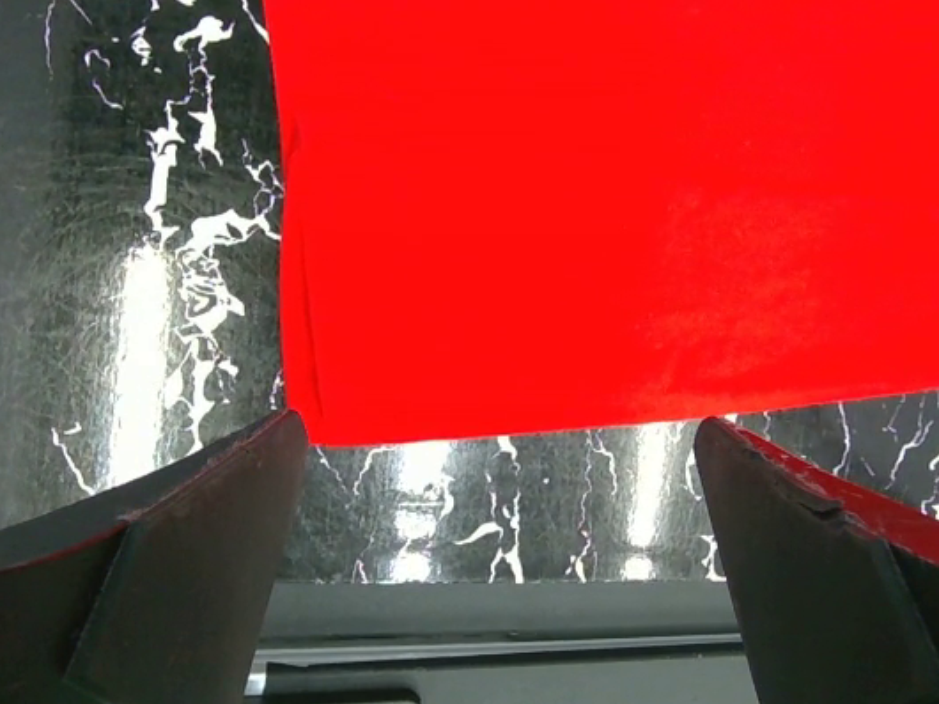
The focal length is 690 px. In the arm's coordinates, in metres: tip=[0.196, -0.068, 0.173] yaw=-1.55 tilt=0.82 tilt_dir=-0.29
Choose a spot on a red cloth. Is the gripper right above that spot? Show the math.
Red cloth: pixel (631, 167)
Spot straight below the gripper: (389, 352)
Gap right in the image ~ 0.115 m
Gap up in the image ~ 0.087 m
Image right, in the arm's axes = (cos(yaw), sin(yaw)) = (cos(-1.55), sin(-1.55)) = (0.021, -1.000)
Image up, in the arm's axes = (-sin(yaw), cos(yaw)) = (1.000, 0.021)
Move = gap right * image right + gap up * image up = 0.115 * (0.021, -1.000) + 0.087 * (1.000, 0.021) = (0.089, -0.113) m
New position = tip + move = (0.196, -0.068) + (0.089, -0.113) = (0.285, -0.181) m
Distance to move = sqrt(0.089**2 + (-0.113)**2) = 0.144 m
Lined up (within 0.02 m)? 0.144 >= 0.02, so no
